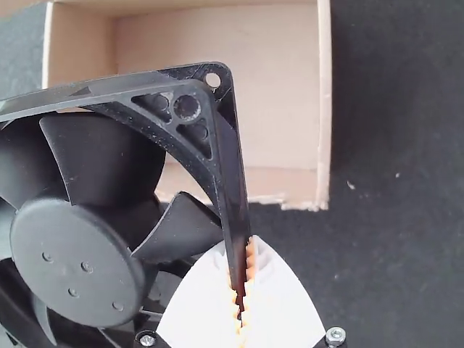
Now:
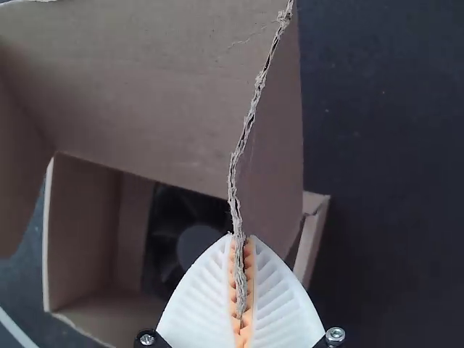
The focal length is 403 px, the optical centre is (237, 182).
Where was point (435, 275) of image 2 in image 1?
[451, 67]
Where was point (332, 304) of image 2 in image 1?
[361, 110]
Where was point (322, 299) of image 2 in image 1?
[350, 107]
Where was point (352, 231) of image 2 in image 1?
[360, 33]
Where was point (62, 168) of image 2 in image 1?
[63, 22]
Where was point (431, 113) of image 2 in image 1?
out of view
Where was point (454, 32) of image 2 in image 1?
out of view
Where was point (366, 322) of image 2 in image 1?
[401, 126]
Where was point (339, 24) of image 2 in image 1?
out of view
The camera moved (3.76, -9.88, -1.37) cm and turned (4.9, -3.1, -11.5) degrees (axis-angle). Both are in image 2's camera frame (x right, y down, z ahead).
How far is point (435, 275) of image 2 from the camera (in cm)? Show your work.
Match in image 1: (451, 67)
Lens distortion: too large to triangulate
Depth by eye: about 25.4 cm
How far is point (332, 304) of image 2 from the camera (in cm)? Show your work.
Match in image 1: (361, 110)
Lens distortion: too large to triangulate
Depth by eye: about 27.9 cm
